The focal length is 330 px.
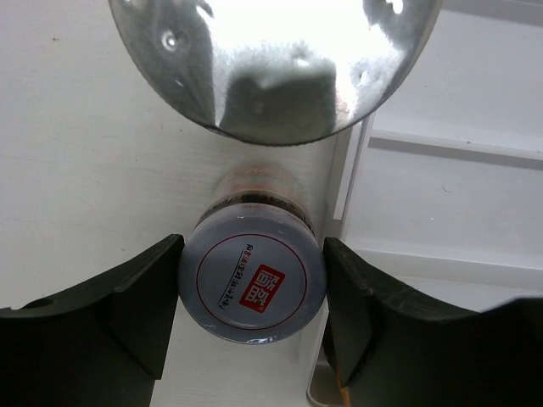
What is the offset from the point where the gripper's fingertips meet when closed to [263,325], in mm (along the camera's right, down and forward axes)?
(5, 31, -15)

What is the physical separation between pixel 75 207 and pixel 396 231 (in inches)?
8.51

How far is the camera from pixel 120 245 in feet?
0.758

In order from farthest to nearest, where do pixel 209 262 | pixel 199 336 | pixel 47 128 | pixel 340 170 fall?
pixel 199 336
pixel 47 128
pixel 340 170
pixel 209 262

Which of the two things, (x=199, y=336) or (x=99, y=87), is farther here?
(x=199, y=336)

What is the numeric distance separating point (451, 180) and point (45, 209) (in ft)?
0.883

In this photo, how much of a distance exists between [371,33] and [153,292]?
96 millimetres

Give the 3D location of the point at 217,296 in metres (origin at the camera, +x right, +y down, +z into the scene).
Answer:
(-0.019, 0.035, 0.131)

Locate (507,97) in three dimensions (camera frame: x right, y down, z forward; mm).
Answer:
(145, -65, 197)

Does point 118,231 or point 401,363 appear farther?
point 118,231

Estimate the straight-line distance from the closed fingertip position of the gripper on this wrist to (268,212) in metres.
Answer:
0.027

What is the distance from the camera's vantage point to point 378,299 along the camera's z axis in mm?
78

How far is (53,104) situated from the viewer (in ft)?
0.659

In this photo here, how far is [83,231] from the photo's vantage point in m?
0.227

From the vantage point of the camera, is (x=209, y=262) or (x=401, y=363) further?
(x=209, y=262)

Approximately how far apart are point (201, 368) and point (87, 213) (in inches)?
5.88

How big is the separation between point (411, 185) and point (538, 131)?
0.270 feet

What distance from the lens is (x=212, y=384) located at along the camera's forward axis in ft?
0.891

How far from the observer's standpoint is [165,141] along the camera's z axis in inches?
8.21

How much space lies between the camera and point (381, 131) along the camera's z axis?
0.200 m

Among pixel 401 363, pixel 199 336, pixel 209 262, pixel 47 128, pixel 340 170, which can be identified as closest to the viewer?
pixel 401 363

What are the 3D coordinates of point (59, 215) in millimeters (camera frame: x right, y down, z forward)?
(-139, 6, 224)

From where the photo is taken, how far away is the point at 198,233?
12.8 centimetres

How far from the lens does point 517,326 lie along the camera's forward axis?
0.038m

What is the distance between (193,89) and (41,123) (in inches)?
7.62

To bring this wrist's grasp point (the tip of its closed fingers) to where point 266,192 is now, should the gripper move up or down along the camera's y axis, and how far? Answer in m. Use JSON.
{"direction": "up", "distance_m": 0.023}

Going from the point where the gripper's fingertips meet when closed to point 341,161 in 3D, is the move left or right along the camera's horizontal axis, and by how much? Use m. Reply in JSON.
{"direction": "right", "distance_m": 0.048}
